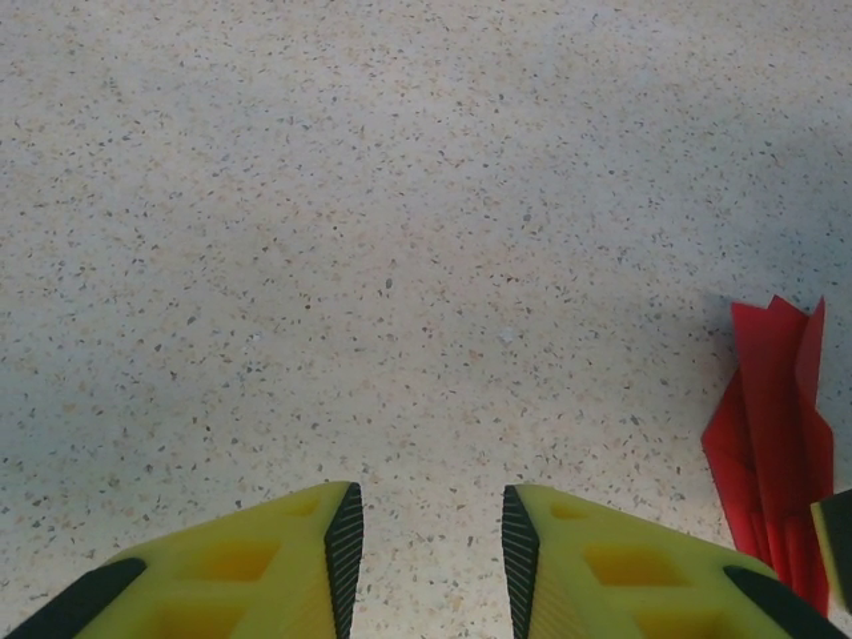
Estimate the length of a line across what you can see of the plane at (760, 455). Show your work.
Real size ≈ 5.7 cm
Edges: (706, 455), (832, 455)
Apparent size = 832 - 706 = 126 px
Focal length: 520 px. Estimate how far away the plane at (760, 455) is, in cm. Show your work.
Depth = focal length * real size / apparent size = 520 * 5.7 / 126 = 23.5 cm
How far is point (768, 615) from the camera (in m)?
0.052
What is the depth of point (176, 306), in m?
0.245
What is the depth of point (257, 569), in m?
0.069
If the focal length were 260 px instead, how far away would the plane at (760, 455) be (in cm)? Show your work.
Depth = focal length * real size / apparent size = 260 * 5.7 / 126 = 11.8 cm
